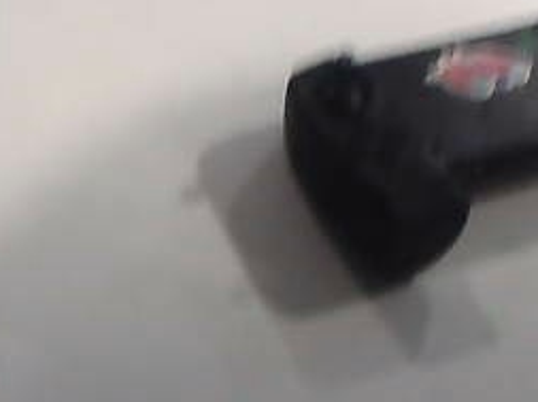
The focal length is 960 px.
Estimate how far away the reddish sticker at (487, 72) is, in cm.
47.1
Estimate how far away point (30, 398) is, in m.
0.346
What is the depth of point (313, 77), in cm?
43.7
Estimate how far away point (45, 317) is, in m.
0.374
